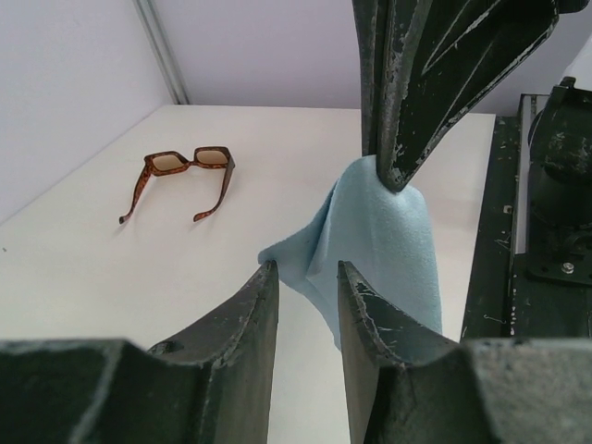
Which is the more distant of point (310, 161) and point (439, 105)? point (310, 161)
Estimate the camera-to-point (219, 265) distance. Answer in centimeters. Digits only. 48.1
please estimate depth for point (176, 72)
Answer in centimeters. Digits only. 90.5
